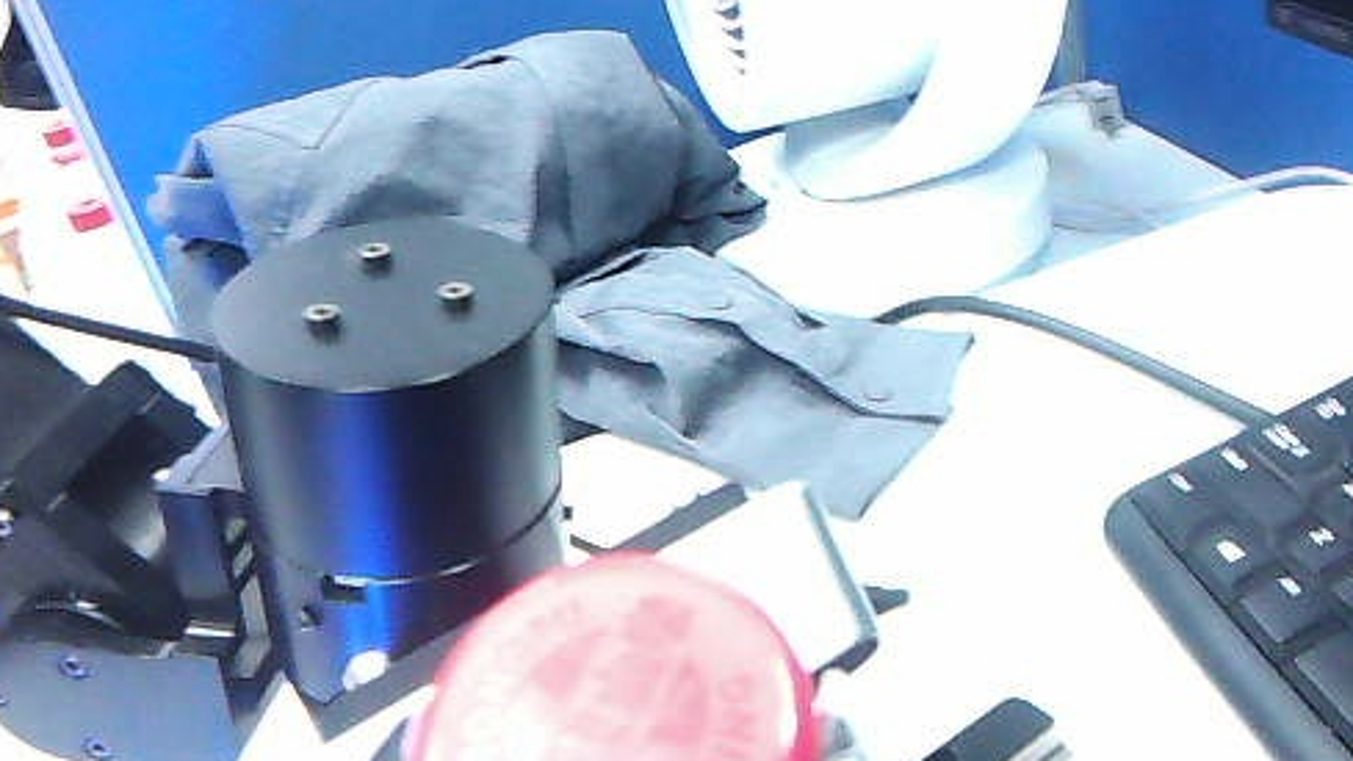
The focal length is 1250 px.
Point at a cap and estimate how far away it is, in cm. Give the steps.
Pixel: (615, 756)
Edges: (416, 738), (817, 738)
Size in the image = 817 - 416 = 401 px
Real size ≈ 2.7 cm
Depth = focal length · real size / size in the image = 1250 · 2.7 / 401 = 8.4 cm
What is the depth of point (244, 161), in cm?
49.6
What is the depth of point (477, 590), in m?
0.232
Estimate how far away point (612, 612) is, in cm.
9.4
